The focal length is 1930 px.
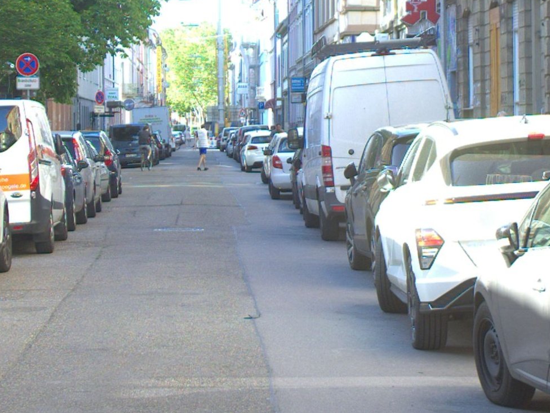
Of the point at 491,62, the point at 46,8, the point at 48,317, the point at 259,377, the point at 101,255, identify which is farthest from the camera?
the point at 46,8

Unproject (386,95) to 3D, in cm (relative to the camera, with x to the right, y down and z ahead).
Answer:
(154, -153, 2670)

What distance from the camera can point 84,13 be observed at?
6438 centimetres

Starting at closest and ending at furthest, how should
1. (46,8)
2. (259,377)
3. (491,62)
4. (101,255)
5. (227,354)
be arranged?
(259,377) → (227,354) → (101,255) → (491,62) → (46,8)

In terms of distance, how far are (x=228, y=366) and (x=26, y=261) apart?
1009cm

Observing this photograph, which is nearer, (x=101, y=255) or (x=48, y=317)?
(x=48, y=317)

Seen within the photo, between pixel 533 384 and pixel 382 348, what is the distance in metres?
3.40

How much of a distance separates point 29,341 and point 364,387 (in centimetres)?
316

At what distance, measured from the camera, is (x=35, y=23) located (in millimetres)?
59665

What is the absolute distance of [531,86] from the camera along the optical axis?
1391 inches

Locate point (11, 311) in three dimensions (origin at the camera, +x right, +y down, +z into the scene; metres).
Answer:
(-2.21, 0.87, 16.17)

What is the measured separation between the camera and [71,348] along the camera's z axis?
13.4 meters

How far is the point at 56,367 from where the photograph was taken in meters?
12.4

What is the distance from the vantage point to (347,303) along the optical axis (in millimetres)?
17297

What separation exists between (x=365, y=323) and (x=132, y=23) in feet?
168

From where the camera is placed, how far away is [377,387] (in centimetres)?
1174

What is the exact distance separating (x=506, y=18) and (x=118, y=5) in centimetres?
3009

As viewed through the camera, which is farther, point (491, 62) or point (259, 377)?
point (491, 62)

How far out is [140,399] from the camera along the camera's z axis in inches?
428

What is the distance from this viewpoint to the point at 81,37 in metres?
58.2

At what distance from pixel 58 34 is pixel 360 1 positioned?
824 inches

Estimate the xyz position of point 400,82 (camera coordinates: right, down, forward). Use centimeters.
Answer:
(173, -170, 2670)
